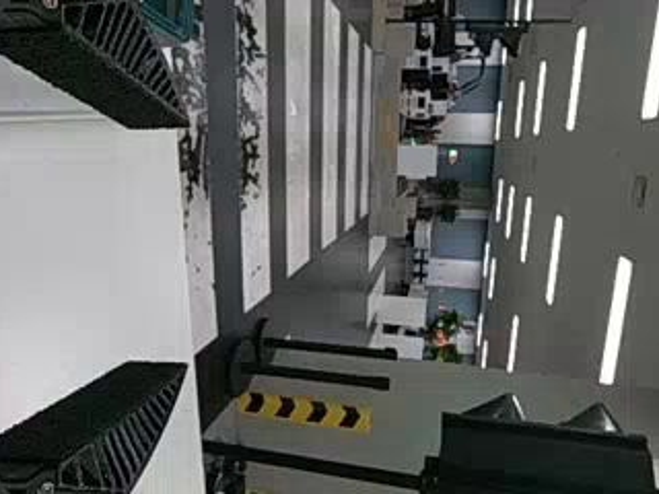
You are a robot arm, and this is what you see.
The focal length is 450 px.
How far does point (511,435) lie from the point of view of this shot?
About 1.61 m
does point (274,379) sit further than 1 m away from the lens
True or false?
True
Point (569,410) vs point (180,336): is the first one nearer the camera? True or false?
False
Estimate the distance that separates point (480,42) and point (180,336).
About 6.39 m
